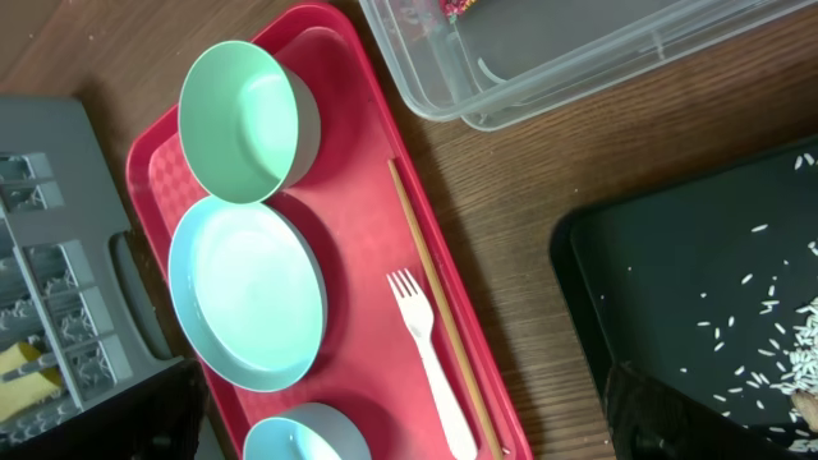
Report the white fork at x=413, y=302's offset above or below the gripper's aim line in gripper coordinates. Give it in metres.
0.109 m down.
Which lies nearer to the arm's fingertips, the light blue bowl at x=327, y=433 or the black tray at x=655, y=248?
The black tray.
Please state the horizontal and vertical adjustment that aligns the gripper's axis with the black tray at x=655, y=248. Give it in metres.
0.148 m right, then 0.042 m down.
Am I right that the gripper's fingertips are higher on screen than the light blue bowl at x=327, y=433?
Yes.
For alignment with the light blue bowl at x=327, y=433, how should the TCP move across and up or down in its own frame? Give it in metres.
0.064 m left, then 0.220 m down.
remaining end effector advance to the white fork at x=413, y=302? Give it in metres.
0.190 m.
